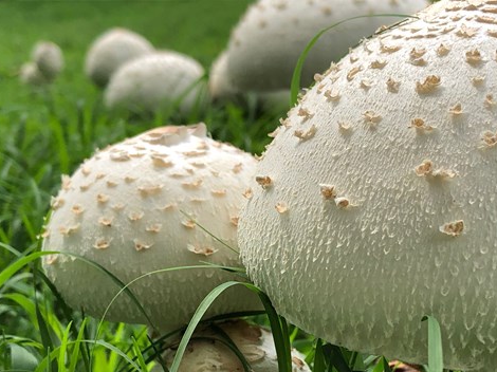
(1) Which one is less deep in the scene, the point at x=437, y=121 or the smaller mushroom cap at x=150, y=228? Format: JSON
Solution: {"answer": "point at x=437, y=121"}
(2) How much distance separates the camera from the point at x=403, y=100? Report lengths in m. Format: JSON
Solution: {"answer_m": 0.43}
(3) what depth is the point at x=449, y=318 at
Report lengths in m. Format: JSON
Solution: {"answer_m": 0.40}
